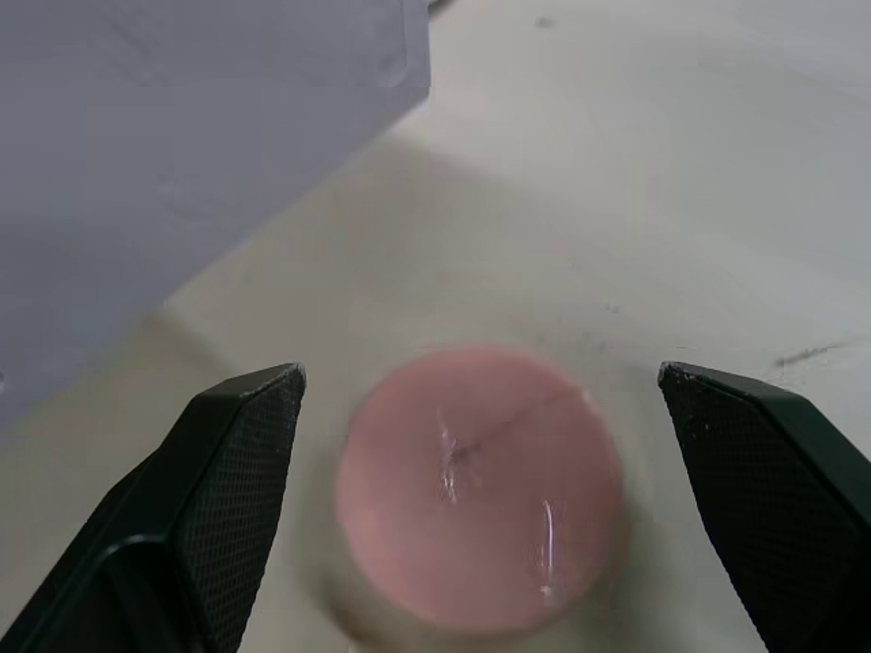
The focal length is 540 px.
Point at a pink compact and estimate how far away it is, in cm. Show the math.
Location: (479, 493)
Edges: (341, 466), (617, 515)
Size in the image = √((617 - 341)² + (515 - 466)²) = 280 px
True size ≈ 5.0 cm
Depth = focal length · true size / size in the image = 540 · 5.0 / 280 = 9.6 cm
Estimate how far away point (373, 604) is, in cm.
9.0
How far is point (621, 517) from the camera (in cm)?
9.4
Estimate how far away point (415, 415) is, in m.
0.106
